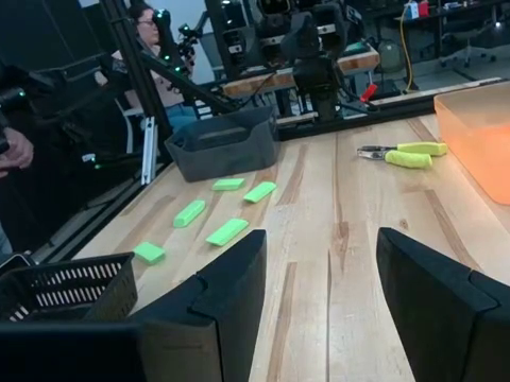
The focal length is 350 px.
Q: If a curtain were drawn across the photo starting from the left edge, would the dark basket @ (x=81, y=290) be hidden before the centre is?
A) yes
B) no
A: A)
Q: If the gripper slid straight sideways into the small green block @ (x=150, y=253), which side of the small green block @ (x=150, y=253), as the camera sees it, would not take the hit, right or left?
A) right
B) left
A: B)
